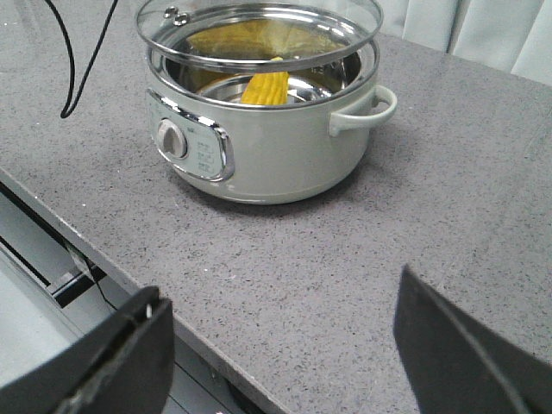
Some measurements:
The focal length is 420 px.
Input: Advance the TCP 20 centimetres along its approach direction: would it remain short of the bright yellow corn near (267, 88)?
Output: yes
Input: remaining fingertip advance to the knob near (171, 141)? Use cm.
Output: approximately 29.9 centimetres
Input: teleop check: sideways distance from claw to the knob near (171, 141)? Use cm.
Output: left 10.3 centimetres
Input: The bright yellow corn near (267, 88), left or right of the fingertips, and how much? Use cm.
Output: left 1.2 centimetres
